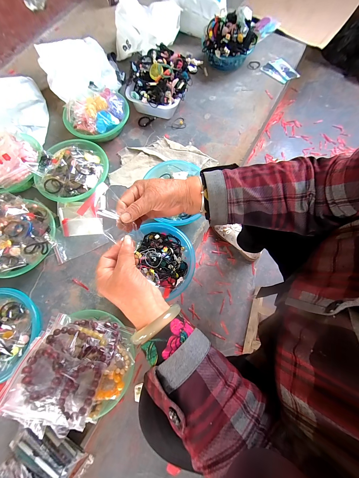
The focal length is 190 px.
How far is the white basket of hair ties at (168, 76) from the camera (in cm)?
75.5
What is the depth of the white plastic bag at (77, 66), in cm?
79.1
